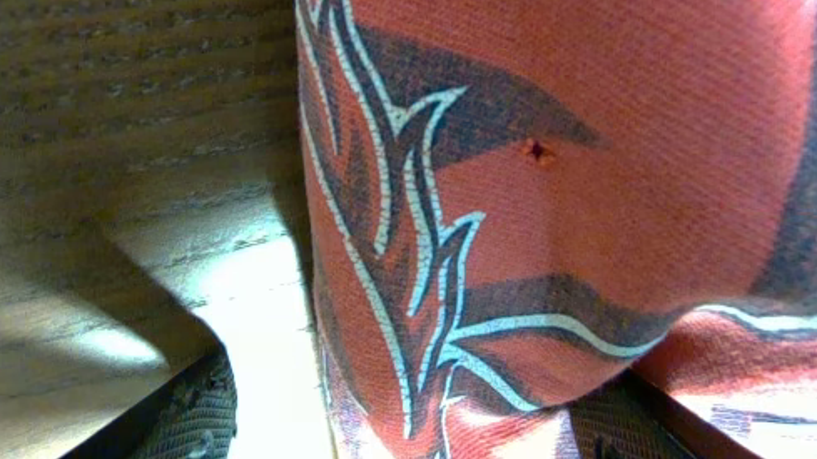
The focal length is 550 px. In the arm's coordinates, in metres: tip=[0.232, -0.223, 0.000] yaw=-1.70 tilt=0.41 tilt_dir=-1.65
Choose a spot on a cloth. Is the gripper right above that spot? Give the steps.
Cloth: at (617, 87)
Going straight down, the gripper lands at: (397, 381)
Error right in the image ≈ 0.016 m
Error up in the image ≈ 0.057 m
Image right, in the arm's axes = (cos(yaw), sin(yaw)) = (cos(-1.70), sin(-1.70)) = (-0.129, -0.992)
Image up, in the arm's axes = (-sin(yaw), cos(yaw)) = (0.992, -0.129)
Move = error right × image right + error up × image up = 0.016 × (-0.129, -0.992) + 0.057 × (0.992, -0.129) = (0.054, -0.023) m
Goal = tip + move = (0.232, -0.223) + (0.054, -0.023) = (0.286, -0.246) m
Distance to move = √(0.054² + (-0.023)²) = 0.059 m
Lined up (within 0.02 m)? 0.059 ≥ 0.02, so no
